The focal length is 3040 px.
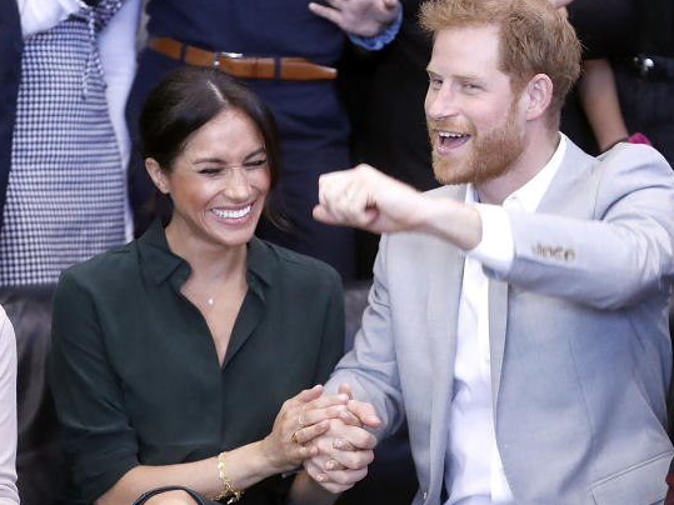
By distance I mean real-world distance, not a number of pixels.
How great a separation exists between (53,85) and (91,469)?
5.45 feet

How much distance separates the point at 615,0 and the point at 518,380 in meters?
2.09

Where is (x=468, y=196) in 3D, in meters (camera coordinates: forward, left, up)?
(6.30, -0.27, 0.12)

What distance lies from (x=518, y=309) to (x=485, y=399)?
214mm

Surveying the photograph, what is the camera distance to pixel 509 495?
5.92 m

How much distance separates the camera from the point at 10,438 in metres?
5.88

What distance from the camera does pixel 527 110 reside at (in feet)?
20.1

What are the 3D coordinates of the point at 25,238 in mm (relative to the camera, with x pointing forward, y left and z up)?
(7635, 780, 36)

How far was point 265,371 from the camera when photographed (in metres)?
6.48

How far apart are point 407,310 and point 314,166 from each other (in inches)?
64.7

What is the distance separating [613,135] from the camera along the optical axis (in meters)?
7.97

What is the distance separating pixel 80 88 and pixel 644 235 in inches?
95.0

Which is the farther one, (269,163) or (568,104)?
(568,104)

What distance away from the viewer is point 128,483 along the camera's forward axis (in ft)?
20.2

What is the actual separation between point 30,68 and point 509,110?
195 centimetres

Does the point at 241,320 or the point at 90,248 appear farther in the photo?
the point at 90,248

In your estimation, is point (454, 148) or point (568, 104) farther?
point (568, 104)

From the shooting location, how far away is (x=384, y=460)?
6862 mm

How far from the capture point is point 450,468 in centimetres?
609

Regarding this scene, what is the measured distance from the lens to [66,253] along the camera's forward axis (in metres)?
7.75

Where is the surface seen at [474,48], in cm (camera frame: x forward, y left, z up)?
(609, -28, 41)
